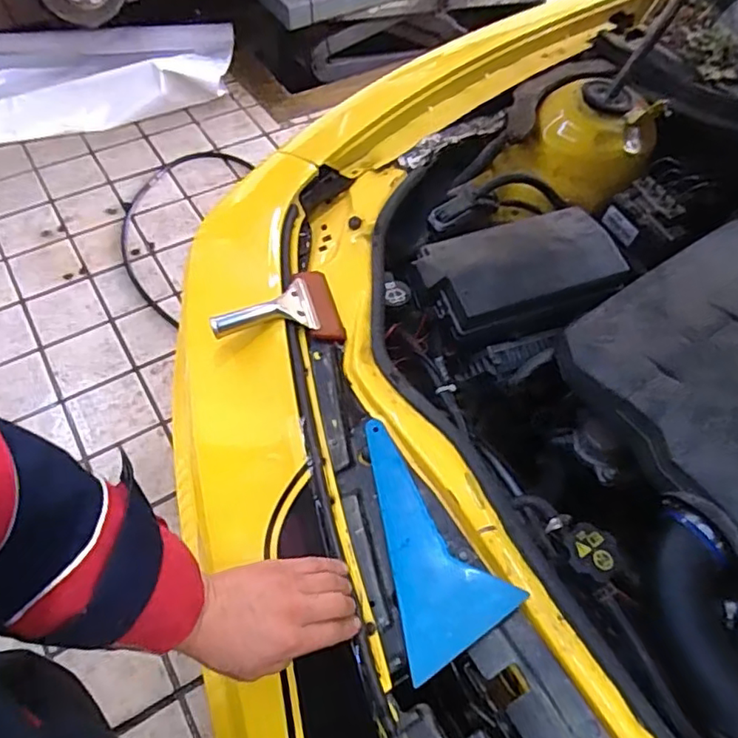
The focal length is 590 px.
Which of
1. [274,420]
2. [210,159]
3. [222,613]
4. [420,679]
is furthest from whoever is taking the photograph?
[210,159]

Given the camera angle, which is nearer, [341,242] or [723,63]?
[341,242]

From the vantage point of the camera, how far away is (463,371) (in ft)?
3.040

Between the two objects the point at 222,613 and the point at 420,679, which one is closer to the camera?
the point at 222,613

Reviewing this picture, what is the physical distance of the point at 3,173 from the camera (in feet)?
7.832

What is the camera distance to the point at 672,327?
74.8cm

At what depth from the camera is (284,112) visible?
99.16 inches

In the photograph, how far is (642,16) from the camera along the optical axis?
1.147 metres

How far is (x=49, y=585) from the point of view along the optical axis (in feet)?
1.274

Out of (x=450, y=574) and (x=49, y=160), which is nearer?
(x=450, y=574)

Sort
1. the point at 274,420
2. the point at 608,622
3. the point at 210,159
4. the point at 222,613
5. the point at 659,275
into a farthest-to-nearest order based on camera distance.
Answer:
the point at 210,159
the point at 274,420
the point at 659,275
the point at 608,622
the point at 222,613

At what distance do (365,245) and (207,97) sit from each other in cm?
207.7

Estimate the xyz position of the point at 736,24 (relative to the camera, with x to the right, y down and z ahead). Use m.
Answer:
(0.697, -0.652, 1.114)

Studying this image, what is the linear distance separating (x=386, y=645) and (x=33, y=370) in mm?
1620

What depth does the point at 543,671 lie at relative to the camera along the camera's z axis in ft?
1.851

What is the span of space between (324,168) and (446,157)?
213 millimetres

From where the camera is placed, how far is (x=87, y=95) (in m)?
2.389

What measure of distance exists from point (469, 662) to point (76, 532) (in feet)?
1.289

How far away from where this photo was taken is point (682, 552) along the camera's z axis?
679 millimetres

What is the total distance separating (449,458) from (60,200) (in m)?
2.209

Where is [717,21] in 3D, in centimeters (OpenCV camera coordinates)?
(66.8, -66.5, 112.7)

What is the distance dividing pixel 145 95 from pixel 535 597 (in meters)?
2.528

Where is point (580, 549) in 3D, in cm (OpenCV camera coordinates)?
(21.9, 18.7, 60.9)
